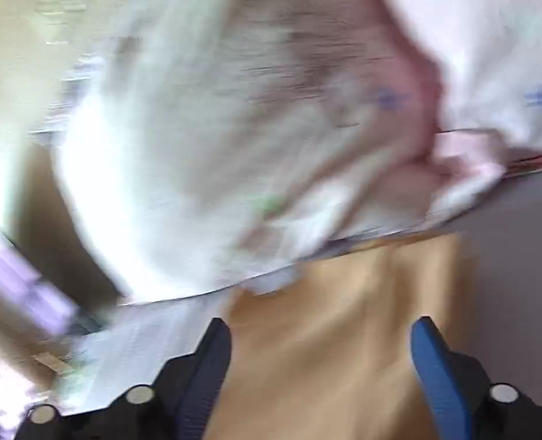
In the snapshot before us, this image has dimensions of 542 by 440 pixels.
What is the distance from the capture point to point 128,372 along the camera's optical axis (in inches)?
17.00

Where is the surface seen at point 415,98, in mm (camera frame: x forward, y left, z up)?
(256, -113, 99)

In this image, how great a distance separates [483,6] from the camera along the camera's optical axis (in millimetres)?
153

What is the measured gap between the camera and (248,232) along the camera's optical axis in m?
0.333

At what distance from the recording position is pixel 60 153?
19.21 inches

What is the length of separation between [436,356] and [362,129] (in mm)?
208

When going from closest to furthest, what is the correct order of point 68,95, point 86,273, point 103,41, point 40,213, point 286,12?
point 286,12, point 103,41, point 68,95, point 40,213, point 86,273

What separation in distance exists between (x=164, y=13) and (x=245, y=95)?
11.0 cm

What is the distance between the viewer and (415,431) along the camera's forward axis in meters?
0.126

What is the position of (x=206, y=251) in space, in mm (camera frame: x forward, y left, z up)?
(366, 68, -33)

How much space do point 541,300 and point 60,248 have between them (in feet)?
3.758

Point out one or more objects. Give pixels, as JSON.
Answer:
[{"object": "garment", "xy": [322, 408]}]

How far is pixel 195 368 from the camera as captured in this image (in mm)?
88

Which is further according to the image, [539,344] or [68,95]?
[68,95]

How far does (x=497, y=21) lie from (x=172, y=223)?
33.3 centimetres

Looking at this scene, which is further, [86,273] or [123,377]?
[86,273]

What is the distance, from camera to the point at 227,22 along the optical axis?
24.2 centimetres

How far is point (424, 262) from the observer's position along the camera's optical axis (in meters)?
0.178
